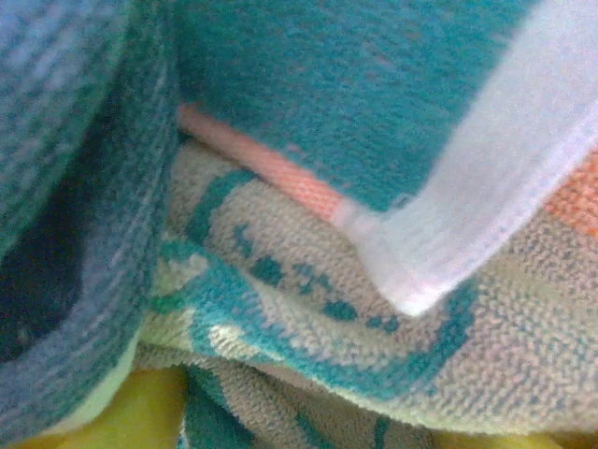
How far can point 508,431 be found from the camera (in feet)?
0.186

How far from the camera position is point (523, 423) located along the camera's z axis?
56 millimetres

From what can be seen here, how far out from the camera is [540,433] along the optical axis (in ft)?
0.181
